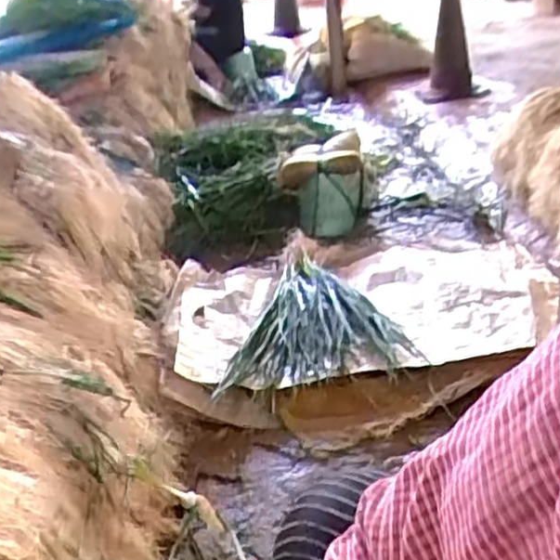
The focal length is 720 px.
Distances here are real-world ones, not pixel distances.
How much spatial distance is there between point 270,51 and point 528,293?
5.091 feet

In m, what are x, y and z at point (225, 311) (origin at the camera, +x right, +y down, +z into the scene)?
(-0.119, 0.069, 1.570)

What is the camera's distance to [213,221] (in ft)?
6.791

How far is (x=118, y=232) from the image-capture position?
1450 mm

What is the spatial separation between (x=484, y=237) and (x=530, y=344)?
1.982ft

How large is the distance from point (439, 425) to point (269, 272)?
1.963 ft

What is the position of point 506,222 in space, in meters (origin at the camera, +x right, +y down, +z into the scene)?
(0.617, -0.156, 1.980)

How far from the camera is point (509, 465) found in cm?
26.7

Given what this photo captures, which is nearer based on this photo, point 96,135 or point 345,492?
point 345,492

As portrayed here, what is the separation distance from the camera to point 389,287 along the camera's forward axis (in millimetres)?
1594

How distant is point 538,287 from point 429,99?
1241 millimetres

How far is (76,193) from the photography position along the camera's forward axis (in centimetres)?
122.7

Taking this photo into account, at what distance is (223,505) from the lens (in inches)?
46.31

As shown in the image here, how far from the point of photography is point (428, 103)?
2.571m

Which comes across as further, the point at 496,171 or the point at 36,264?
the point at 496,171

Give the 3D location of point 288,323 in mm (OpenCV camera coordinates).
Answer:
(17, 90, 1483)

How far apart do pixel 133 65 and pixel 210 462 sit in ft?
3.736

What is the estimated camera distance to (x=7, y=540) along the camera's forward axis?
653mm

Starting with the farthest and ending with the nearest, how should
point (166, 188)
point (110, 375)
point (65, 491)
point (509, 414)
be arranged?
point (166, 188)
point (110, 375)
point (65, 491)
point (509, 414)

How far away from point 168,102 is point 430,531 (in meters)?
2.031

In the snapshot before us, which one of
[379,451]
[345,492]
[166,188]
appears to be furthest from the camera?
[166,188]

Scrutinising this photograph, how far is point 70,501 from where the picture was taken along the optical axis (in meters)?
0.862
